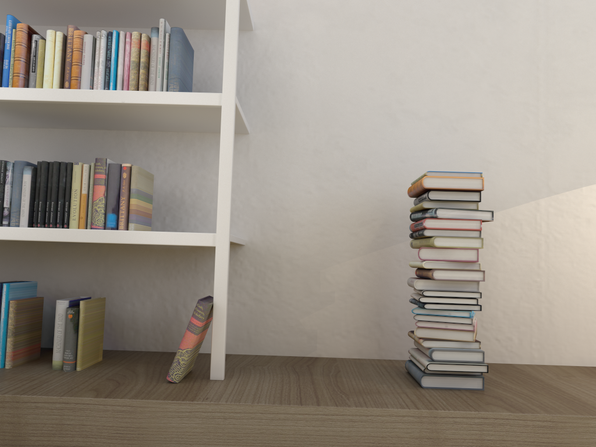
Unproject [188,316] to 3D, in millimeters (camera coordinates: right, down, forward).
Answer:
(-446, 379, 2108)

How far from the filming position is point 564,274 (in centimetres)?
210

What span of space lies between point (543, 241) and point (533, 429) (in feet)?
3.14

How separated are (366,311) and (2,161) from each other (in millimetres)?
1450

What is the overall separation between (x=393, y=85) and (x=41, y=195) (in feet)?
4.66

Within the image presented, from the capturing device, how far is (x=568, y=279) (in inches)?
82.6

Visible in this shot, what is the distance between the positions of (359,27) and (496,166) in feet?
2.69

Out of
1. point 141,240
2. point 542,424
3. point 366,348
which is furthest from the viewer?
point 366,348

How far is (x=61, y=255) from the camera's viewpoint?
2.13 metres

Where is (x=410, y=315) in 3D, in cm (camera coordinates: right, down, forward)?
(46, 37, 210)

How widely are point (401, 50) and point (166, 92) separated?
103cm

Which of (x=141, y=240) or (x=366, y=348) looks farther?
(x=366, y=348)

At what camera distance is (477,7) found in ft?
7.17

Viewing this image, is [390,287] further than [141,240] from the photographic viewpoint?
Yes

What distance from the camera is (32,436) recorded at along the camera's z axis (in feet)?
4.54

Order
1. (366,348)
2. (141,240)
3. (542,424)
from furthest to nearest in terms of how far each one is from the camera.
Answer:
(366,348), (141,240), (542,424)

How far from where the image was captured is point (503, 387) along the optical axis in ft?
5.46

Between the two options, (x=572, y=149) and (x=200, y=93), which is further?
(x=572, y=149)

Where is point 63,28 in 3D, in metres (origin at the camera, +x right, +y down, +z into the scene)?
(-1.00, -0.83, 2.20)

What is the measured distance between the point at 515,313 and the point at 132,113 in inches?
66.3

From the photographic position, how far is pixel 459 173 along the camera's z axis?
1.70m

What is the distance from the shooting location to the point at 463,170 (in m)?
2.13

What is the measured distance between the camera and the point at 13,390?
56.9 inches
